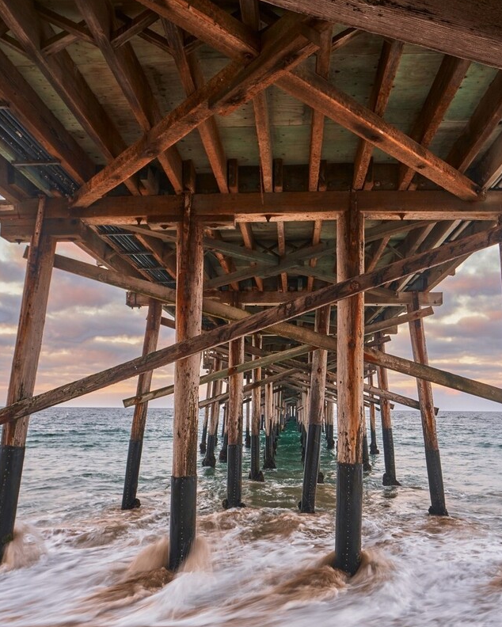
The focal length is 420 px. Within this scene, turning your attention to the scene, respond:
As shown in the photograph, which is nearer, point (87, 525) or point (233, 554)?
point (233, 554)

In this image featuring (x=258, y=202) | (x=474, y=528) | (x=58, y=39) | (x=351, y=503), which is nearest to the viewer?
(x=58, y=39)

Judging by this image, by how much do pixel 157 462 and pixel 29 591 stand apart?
13.9 m

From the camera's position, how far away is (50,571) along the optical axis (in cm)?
415

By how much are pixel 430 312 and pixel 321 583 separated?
207 inches

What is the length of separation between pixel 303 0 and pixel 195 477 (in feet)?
13.2

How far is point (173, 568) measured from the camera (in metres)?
3.98

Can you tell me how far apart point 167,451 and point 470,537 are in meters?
18.5

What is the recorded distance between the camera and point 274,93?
12.9 feet

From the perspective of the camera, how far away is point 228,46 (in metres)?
2.83

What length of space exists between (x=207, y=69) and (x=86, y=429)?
4355 centimetres

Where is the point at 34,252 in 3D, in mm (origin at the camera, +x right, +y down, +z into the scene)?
(-2440, -668, 4909)

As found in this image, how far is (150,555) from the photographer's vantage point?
4.21m

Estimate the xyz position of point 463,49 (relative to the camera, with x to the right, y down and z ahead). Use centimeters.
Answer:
(59, -72, 117)

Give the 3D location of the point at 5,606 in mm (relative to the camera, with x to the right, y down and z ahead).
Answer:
(-1964, 2360, 3279)

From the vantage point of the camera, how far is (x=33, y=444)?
1035 inches

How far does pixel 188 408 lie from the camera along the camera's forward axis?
4296 mm

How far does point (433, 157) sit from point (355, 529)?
3498 millimetres

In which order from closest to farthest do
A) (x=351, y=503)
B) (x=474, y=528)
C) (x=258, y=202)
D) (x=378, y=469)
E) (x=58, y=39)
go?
(x=58, y=39), (x=351, y=503), (x=258, y=202), (x=474, y=528), (x=378, y=469)

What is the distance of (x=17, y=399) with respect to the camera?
14.7 ft

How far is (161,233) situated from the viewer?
546 cm

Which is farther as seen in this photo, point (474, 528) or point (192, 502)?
point (474, 528)

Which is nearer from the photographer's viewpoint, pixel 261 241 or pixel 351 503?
pixel 351 503
